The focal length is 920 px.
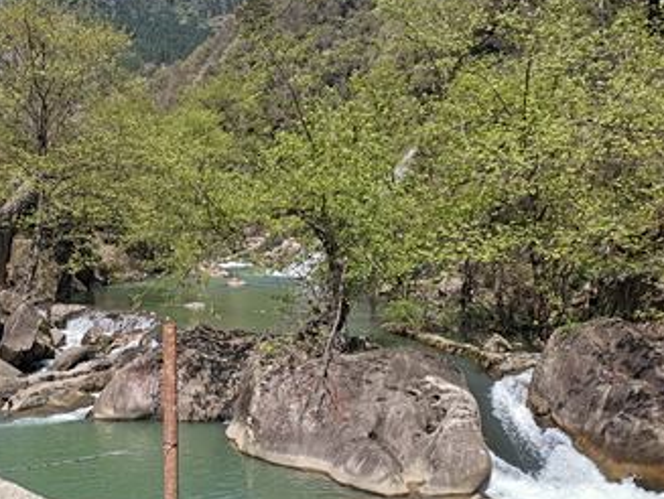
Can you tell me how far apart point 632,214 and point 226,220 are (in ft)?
25.8

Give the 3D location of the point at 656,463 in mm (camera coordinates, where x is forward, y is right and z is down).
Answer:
(13509, 4460, 2988)

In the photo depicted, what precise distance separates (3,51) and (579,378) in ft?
76.6

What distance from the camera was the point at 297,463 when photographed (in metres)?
14.6

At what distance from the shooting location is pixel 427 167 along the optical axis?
2149 centimetres

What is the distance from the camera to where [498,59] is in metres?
25.8

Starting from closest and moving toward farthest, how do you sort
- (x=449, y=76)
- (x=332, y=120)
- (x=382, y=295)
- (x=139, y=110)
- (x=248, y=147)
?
(x=332, y=120), (x=382, y=295), (x=449, y=76), (x=248, y=147), (x=139, y=110)

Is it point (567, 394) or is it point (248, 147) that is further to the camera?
point (248, 147)

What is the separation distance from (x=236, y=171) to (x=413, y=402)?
7542 millimetres

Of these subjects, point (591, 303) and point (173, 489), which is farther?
point (591, 303)

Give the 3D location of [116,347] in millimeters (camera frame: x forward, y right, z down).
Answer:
(23334, -5558, 2544)

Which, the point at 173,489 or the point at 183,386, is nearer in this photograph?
the point at 173,489

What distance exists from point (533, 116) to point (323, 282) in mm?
5749

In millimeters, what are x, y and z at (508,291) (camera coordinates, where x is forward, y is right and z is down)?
(23316, 4234, 1027)

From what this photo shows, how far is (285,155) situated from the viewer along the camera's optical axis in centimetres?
1815

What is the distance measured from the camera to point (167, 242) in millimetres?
21942

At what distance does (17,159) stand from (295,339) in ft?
56.6

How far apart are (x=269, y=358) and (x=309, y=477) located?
3848 millimetres

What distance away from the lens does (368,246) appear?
17799 millimetres

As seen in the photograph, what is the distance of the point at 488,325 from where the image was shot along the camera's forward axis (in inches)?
918

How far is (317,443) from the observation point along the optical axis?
48.1 ft

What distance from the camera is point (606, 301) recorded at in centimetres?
2078

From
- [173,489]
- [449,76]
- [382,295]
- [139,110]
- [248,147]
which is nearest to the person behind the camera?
[173,489]
